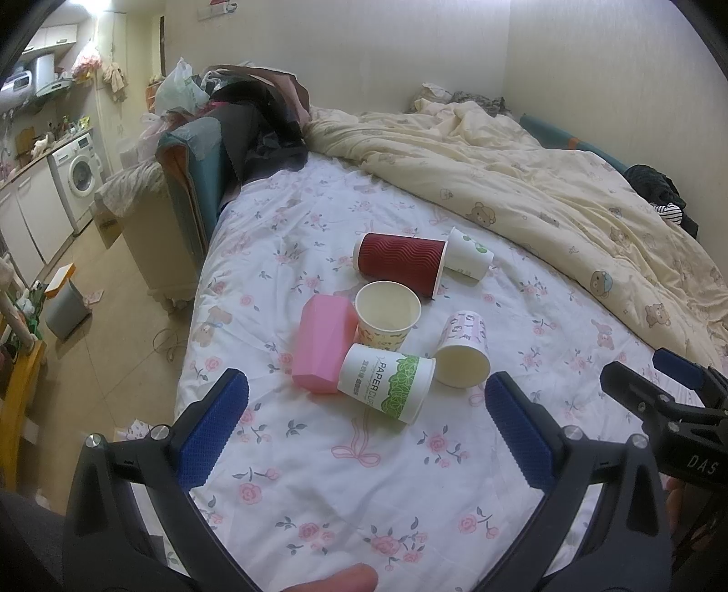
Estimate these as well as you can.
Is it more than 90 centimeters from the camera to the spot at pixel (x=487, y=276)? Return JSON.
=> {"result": false}
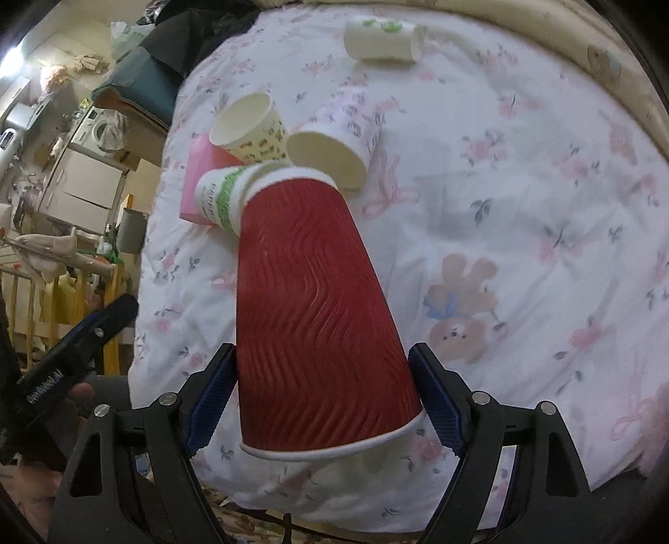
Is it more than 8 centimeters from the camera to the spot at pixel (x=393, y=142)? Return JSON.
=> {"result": true}
